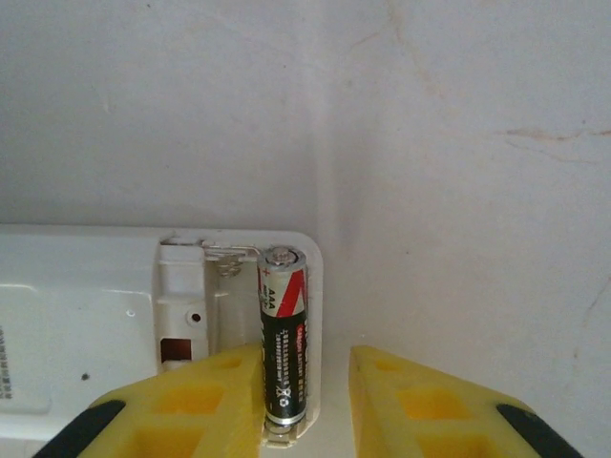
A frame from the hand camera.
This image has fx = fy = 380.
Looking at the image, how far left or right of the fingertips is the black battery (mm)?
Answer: left 6 mm
